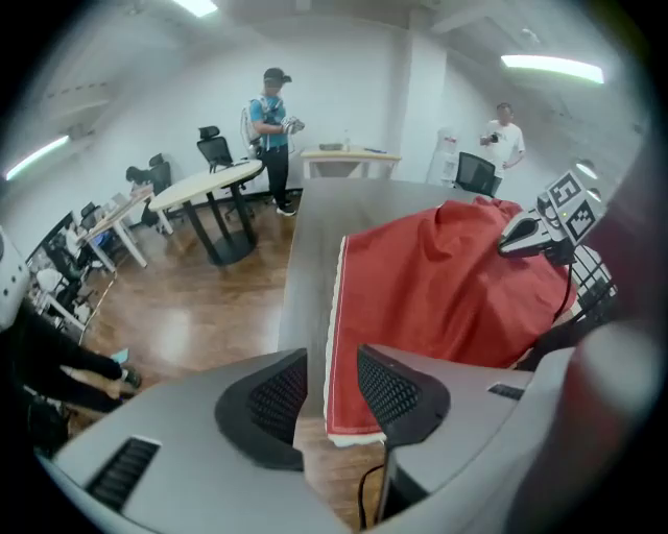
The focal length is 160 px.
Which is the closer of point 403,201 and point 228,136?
point 403,201

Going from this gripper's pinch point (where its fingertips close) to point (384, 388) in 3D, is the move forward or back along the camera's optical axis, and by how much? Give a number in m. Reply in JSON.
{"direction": "back", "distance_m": 0.033}

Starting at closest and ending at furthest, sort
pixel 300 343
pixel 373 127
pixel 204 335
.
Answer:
pixel 300 343
pixel 204 335
pixel 373 127

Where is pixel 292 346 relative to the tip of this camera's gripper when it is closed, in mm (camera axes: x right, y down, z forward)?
(-66, 60, 89)

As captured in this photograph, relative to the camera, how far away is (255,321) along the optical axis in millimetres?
1013

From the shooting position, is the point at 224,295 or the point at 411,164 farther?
the point at 411,164

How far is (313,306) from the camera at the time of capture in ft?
0.809

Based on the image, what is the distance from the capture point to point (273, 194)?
1857mm

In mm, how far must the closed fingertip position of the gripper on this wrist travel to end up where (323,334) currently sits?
117

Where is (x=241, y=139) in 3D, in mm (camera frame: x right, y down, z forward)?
(-1325, -1805, 1689)

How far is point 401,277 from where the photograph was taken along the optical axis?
0.278m

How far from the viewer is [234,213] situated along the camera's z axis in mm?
2038

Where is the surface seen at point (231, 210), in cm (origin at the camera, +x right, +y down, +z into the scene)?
(-147.8, -79.2, 194.9)

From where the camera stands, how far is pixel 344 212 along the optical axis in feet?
1.531

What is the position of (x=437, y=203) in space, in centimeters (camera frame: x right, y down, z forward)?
(42.7, -25.5, 55.9)

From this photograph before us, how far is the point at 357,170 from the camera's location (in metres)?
2.286

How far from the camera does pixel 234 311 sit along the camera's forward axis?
105.2cm

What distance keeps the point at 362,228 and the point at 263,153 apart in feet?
5.730

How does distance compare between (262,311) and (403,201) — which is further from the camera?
(262,311)

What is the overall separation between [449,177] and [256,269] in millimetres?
3169

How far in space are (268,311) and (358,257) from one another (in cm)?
98.9

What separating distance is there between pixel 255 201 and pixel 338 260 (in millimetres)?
2554

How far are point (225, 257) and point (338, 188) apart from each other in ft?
4.567

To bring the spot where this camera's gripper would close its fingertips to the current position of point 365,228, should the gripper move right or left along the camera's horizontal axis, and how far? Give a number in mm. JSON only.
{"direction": "right", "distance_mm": 75}

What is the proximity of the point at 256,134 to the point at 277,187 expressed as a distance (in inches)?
26.09

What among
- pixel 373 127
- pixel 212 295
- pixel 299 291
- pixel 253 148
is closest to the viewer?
pixel 299 291

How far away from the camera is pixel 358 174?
233.7cm
